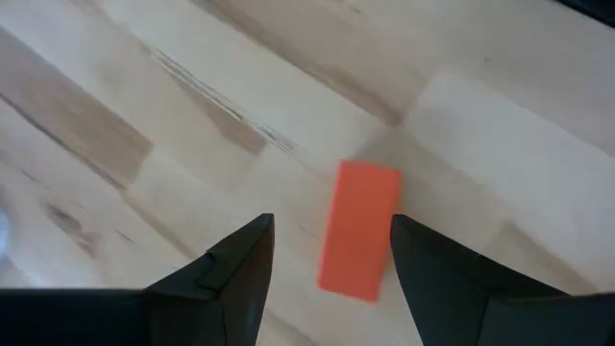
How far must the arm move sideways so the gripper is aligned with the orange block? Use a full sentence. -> The arm's lateral step to align the jaws with the orange block is 0.5 in right.
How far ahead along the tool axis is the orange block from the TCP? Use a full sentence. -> Along the tool axis, the orange block sits beyond the tool tip by 1.1 in.
